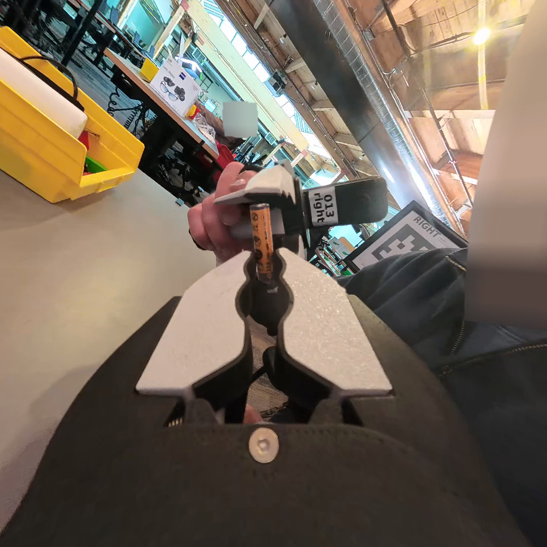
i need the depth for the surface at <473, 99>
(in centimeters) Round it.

Somewhere near 307 centimeters.

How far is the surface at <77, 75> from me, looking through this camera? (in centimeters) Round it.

Its depth is about 326 centimeters.

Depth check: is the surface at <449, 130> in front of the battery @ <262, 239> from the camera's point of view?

Nope.

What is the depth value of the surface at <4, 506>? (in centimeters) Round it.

I'd say 14 centimeters.

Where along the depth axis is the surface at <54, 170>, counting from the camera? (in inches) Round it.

About 12 inches.

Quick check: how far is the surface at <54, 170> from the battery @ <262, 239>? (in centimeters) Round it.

35 centimeters

